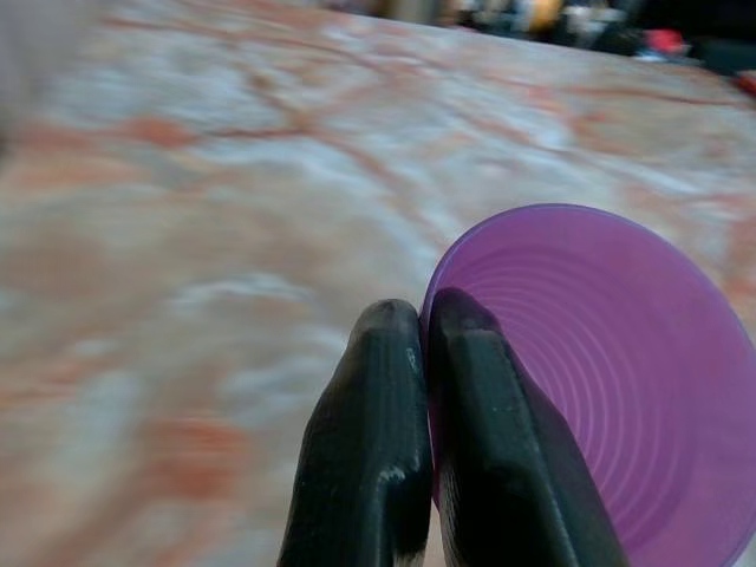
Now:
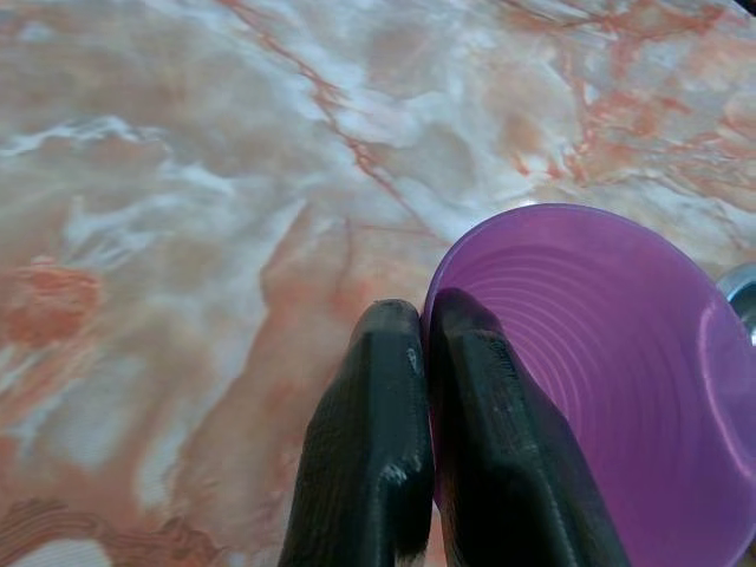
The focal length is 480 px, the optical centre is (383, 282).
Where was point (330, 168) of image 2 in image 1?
hidden
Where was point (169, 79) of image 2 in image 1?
[318, 240]
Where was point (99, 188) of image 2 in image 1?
[253, 343]
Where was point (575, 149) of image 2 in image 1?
hidden
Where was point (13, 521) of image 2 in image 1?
out of view
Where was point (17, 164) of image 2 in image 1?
[191, 313]
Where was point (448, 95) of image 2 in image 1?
hidden
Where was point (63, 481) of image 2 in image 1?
out of view
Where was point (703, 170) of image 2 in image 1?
out of view
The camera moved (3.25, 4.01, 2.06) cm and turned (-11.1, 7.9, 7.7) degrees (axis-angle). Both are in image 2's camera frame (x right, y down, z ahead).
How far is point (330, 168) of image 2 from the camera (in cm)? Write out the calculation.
Same point in image 1: hidden, so can't triangulate
Depth ≈ 26.6 cm
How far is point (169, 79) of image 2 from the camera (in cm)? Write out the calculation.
Same point in image 1: (318, 240)
Lens distortion: small
Corrected for the turn = (318, 240) rotated by (11.1, -7.9, -7.7) degrees = (233, 155)
Parallax in y = 155 − 79 = 76 px
Pixels from centre = 155 − 282 = -127 px
Depth = (focal length × move down − pixels from centre × move ahead) ÷ parallax = (480 × 4.01 − (-127) × 2.06) ÷ 76 = (1924.8 − (-261.62)) ÷ 76 = 2186.42 ÷ 76 = 28.8 cm
